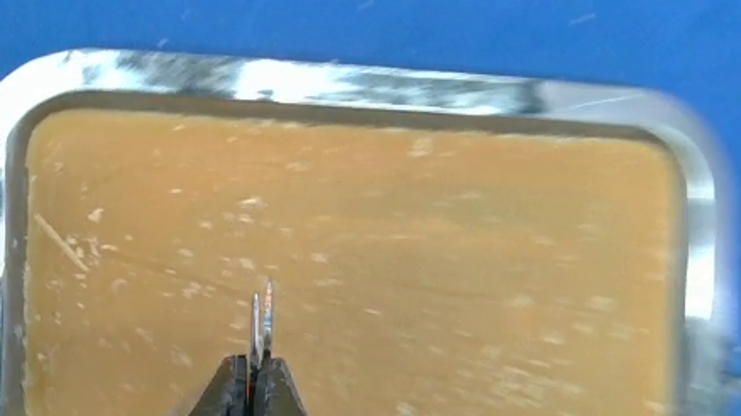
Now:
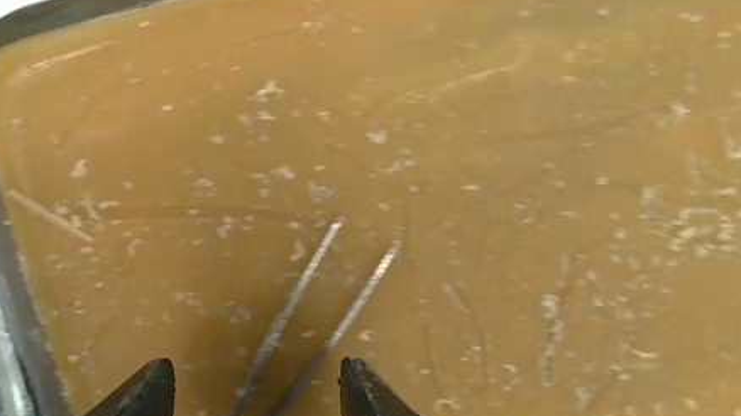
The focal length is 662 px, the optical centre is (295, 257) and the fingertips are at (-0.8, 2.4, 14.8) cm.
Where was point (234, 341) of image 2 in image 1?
[170, 377]
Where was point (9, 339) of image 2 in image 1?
out of view
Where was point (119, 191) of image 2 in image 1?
[120, 240]
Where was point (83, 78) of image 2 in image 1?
[120, 151]
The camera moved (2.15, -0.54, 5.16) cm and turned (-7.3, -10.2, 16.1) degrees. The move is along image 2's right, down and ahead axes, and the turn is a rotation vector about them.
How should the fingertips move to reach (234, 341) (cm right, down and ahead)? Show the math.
Match in image 1: (170, 377)
Lens distortion: small
Without the rotation = (170, 377) rotated by (7.3, 10.2, -16.1) degrees = (314, 304)
Shift in x = 314 - 234 = 80 px
Pixels from centre = 314 - 295 = 19 px
Depth = (focal length * move right - pixels from centre * move ahead) / shift = (662 * 2.15 - 19 * 5.16) / 80 = (1423.3 - 98.04) / 80 = 1325.26 / 80 = 16.6 cm
Right of the camera = (x - centre x) * depth / focal length = (234 - 295) * 16.6 / 662 = -1.5 cm
Down from the camera = (y - centre y) * depth / focal length = (341 - 257) * 16.6 / 662 = 2.1 cm
Offset = (right, down, depth) - fingertips = (-1.5, 2.1, 16.6) - (-0.8, 2.4, 14.8) = (-0.7, -0.3, 1.8) cm
Between the fingers? maybe
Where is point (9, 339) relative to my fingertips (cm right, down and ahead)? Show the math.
Match in image 1: out of view, so can't triangulate
Depth by eye: about 15.7 cm
Right of the camera = (x - centre x) * depth / focal length = (9 - 295) * 15.7 / 662 = -6.8 cm
Down from the camera = (y - centre y) * depth / focal length = (339 - 257) * 15.7 / 662 = 1.9 cm
Offset = (right, down, depth) - fingertips = (-6.8, 1.9, 15.7) - (-0.8, 2.4, 14.8) = (-6.0, -0.5, 0.9) cm
Between the fingers? no
